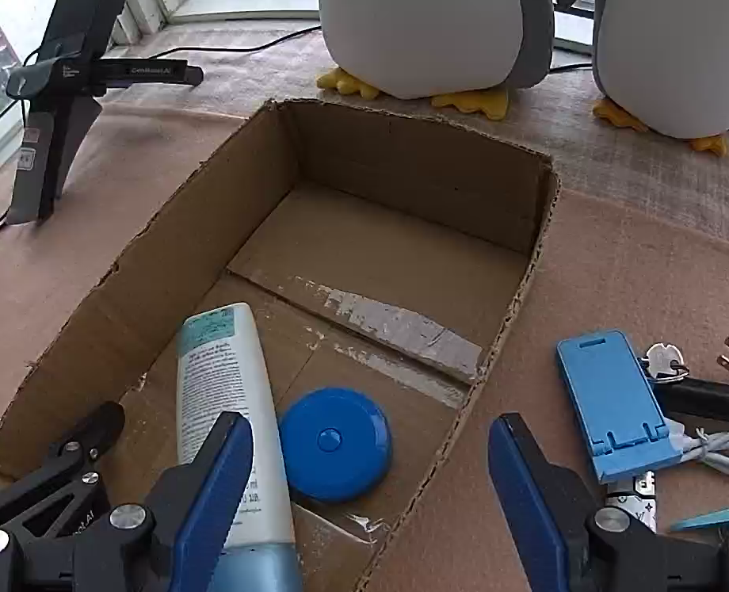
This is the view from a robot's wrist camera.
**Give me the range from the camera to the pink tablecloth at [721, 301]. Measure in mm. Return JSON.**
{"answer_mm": 214}

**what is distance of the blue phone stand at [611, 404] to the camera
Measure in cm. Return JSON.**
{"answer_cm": 18.5}

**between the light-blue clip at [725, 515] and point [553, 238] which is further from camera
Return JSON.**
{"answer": "point [553, 238]"}

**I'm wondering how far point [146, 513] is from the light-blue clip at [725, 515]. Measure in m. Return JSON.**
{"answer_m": 0.212}

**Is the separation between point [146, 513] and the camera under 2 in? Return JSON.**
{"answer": false}

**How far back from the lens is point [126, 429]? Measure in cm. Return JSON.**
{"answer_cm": 22.6}

